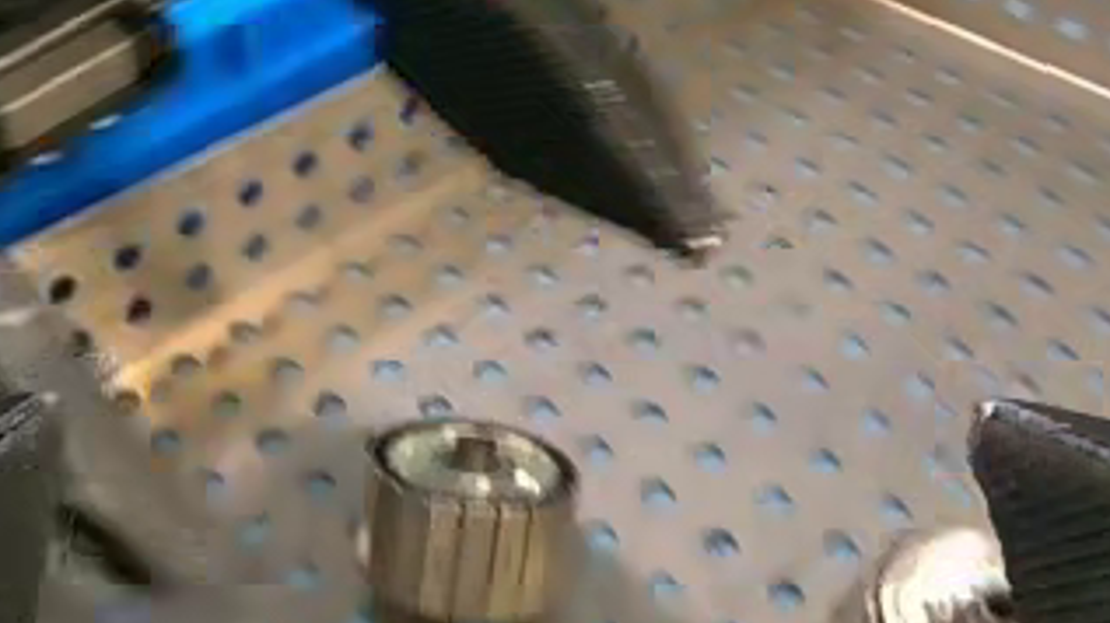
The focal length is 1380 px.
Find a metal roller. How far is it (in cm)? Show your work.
Location: (470, 498)
Opposite edges: (369, 523), (572, 523)
Span in pixels = 572 - 369 = 203 px
Physical span ~ 3.2 cm
Distance from the camera = focal length * physical span / span in pixels = 1380 * 3.2 / 203 = 21.8 cm
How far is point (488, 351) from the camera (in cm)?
27.7
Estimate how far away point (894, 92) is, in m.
0.339
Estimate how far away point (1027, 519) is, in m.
0.095
